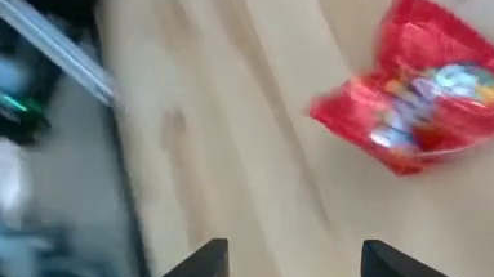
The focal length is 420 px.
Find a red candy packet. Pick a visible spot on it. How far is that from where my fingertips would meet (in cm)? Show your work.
Where the fingertips would meet: at (307, 263), depth ≈ 10.9 cm
Red candy packet: at (444, 93), depth ≈ 15.8 cm
Forward = object depth - fingertip depth = 15.8 - 10.9 = 4.9 cm
Right of the fingertips ≈ 5.7 cm
Down from the fingertips ≈ -5.6 cm
Total distance = √(forward² + right² + down²) = √(4.9² + 5.7² + (-5.6)²) = 9.4 cm
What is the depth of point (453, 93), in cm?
15.7
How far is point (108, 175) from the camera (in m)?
0.426
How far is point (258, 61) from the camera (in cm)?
25.6
